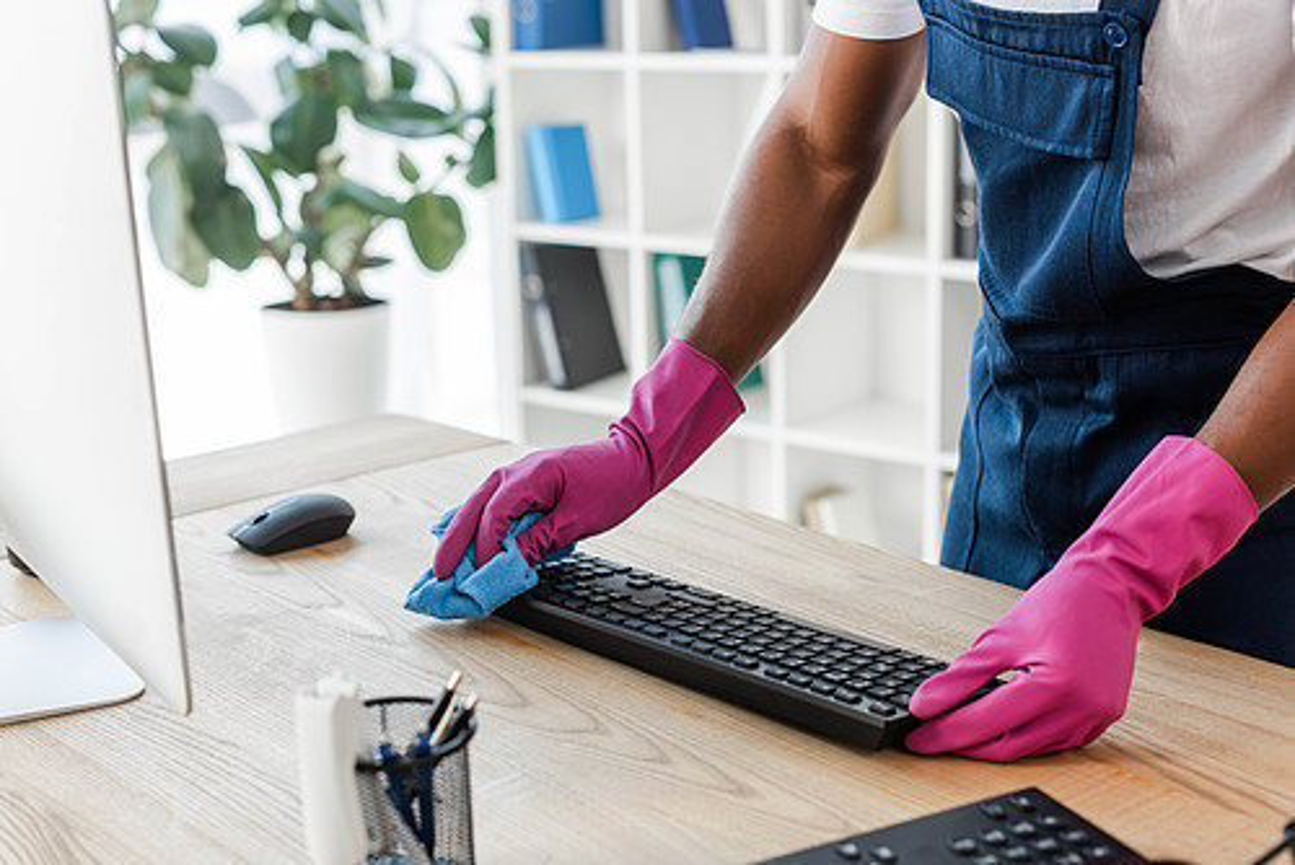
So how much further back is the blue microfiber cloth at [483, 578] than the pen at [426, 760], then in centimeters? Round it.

42 cm

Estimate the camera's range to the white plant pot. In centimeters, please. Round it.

445 cm

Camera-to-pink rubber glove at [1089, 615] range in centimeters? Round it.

173 cm

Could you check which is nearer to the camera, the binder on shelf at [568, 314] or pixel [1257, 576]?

Pixel [1257, 576]

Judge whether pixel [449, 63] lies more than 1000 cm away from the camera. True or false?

False

